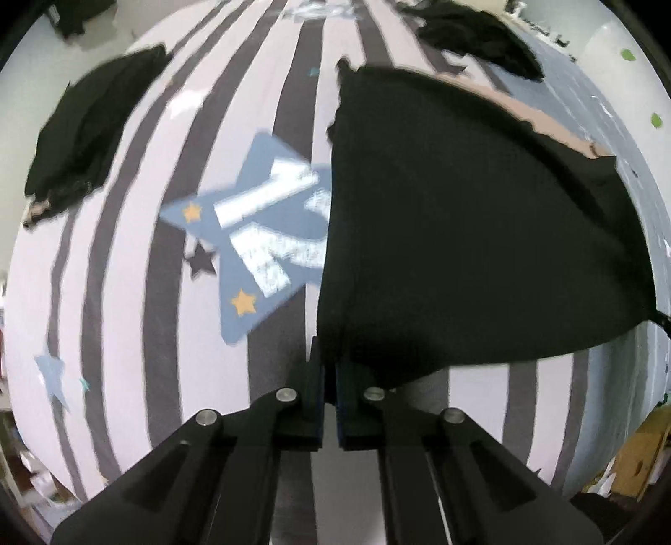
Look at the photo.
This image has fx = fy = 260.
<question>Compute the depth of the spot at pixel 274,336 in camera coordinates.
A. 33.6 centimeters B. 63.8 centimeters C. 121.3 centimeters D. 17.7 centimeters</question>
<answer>D</answer>
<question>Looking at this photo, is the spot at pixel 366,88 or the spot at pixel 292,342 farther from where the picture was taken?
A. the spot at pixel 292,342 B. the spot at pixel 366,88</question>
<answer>B</answer>
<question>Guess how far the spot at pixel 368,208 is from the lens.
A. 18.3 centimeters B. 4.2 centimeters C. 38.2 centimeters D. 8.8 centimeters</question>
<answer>A</answer>
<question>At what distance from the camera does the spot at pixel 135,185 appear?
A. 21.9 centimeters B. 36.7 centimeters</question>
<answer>A</answer>
